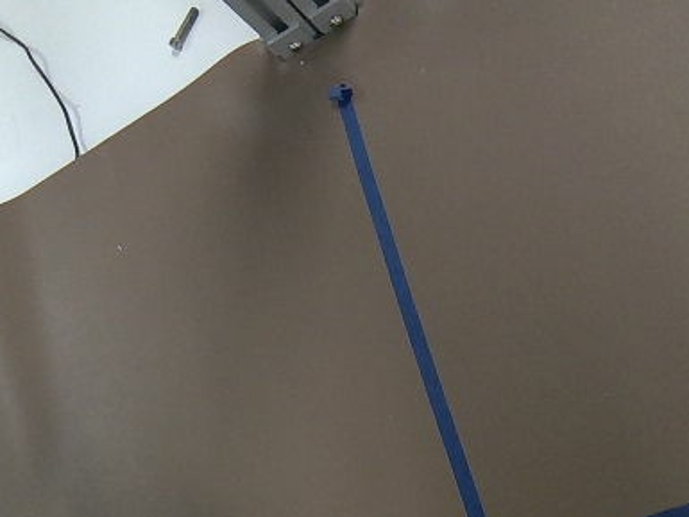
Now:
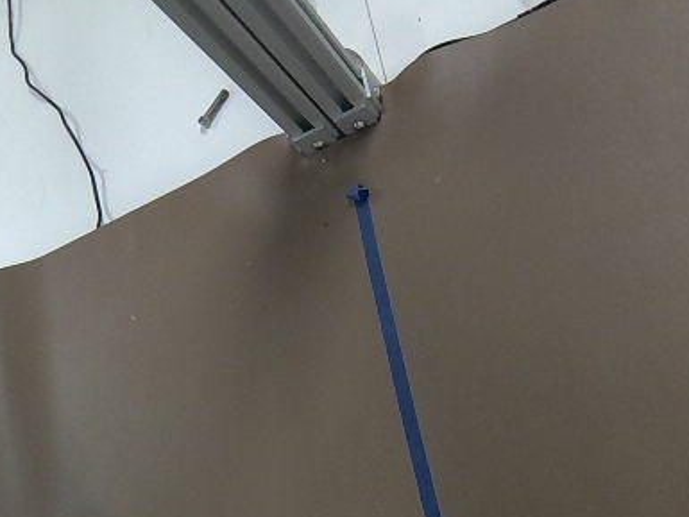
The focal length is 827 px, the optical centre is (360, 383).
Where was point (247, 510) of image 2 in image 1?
[254, 431]
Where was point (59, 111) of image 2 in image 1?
[25, 48]
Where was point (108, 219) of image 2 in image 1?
[84, 150]
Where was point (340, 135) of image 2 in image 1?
[317, 33]
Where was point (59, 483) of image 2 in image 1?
[61, 423]
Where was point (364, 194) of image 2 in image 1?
[347, 93]
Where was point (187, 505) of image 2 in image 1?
[192, 432]
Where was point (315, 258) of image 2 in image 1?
[302, 166]
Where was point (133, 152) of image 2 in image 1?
[105, 83]
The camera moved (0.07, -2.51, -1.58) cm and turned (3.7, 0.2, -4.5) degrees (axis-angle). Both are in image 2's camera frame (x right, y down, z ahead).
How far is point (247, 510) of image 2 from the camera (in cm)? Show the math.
In image 1: (254, 431)
Lens distortion: small
With the camera's turn undone = (254, 431) rotated by (-3.7, -0.2, 4.5) degrees = (245, 476)
Shift in y = 476 − 510 = -34 px
Pixels from centre = 476 − 383 = 93 px
Depth = (focal length × move down − pixels from centre × move ahead) / shift = (827 × (-2.51) − 93 × (-1.58)) / (-34) = (-2075.77 − (-146.94)) / (-34) = -1928.83 / (-34) = 56.7 cm
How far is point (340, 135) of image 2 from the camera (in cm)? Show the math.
In image 1: (317, 33)
Lens distortion: small
With the camera's turn undone = (317, 33) rotated by (-3.7, -0.2, 4.5) degrees = (340, 92)
Shift in y = 92 − 135 = -43 px
Pixels from centre = 92 − 383 = -291 px
Depth = (focal length × move down − pixels from centre × move ahead) / shift = (827 × (-2.51) − (-291) × (-1.58)) / (-43) = (-2075.77 − 459.78) / (-43) = -2535.55 / (-43) = 59.0 cm
